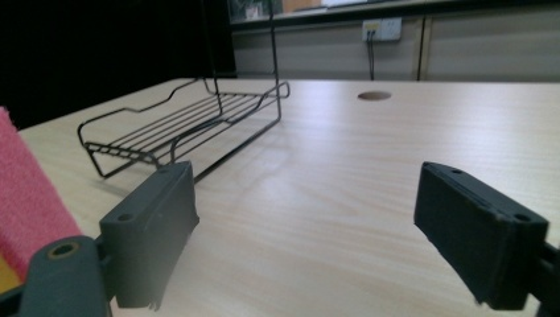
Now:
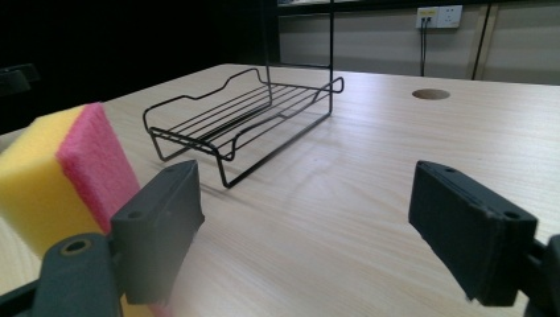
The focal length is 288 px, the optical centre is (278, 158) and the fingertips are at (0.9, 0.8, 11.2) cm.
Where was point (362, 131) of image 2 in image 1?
[310, 133]
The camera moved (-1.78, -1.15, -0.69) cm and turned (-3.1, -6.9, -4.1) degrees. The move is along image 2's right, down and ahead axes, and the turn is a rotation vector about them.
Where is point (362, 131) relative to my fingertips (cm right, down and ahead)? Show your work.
In image 1: (310, 133)
Lens distortion: small
Without the rotation = (310, 133) rotated by (3.1, 6.9, 4.1) degrees = (348, 120)
Disparity in x = 348 − 362 = -14 px
Pixels from centre = 348 − 278 = 70 px
Depth = (focal length × move right − pixels from centre × move ahead) / disparity = (288 × (-1.78) − 70 × (-0.69)) / (-14) = (-512.64 − (-48.3)) / (-14) = -464.34 / (-14) = 33.2 cm
Right of the camera = (x − centre x) × depth / focal length = (362 − 278) × 33.2 / 288 = 9.7 cm
Down from the camera = (y − centre y) × depth / focal length = (131 − 158) × 33.2 / 288 = -3.1 cm
From the fingertips = (right, down, depth) − fingertips = (9.7, -3.1, 33.2) − (0.9, 0.8, 11.2) = (8.8, -3.9, 22.0) cm
If I closed now, would that point be between the fingertips? no
